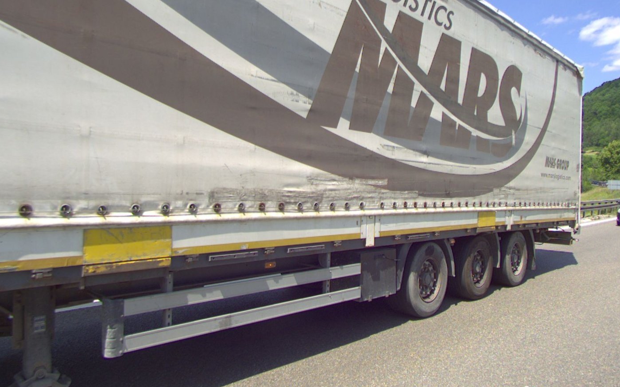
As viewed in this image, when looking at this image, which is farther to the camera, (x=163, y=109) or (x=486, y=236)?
(x=486, y=236)

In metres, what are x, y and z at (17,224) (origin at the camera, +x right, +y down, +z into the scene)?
(-1.54, 0.16, 2.27)

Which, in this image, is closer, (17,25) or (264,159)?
(17,25)

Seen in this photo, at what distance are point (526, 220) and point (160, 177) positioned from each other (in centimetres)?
621

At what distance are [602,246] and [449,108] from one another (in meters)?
9.14

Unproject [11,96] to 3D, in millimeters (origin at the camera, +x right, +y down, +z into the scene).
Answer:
(-1580, -494, 2281)

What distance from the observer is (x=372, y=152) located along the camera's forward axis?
4327 mm

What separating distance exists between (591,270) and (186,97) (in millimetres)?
8345

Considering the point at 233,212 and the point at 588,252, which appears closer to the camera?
the point at 233,212

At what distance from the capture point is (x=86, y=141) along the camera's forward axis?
254cm

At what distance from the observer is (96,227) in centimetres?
258

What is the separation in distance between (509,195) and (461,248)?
1.31 m

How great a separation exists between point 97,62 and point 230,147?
1028mm

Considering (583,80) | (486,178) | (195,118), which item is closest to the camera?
(195,118)

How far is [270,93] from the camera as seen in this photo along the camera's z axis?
3.45m

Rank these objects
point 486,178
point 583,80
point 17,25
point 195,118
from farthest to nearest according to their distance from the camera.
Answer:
point 583,80 → point 486,178 → point 195,118 → point 17,25

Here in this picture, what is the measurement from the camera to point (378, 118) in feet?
14.4

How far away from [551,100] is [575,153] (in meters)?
1.73

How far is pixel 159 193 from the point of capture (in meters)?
2.84

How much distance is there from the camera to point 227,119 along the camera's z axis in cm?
319

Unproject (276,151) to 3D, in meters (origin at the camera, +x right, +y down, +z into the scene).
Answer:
(-0.27, -0.33, 3.53)

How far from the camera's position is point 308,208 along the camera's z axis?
3.76m

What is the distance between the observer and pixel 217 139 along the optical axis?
3.16m
